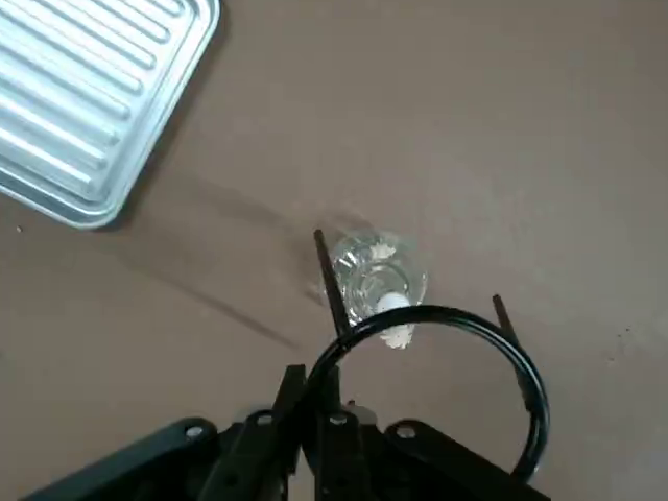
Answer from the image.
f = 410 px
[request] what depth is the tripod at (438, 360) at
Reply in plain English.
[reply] Somewhere near 14.2 inches.
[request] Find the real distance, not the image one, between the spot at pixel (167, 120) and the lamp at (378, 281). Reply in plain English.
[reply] ~7.8 inches
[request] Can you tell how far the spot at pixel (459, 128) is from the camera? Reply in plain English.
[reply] The spot at pixel (459, 128) sits about 12.5 inches away.
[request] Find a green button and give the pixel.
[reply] No green button in view, so I can't say.
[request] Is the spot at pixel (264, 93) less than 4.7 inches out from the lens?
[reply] No.
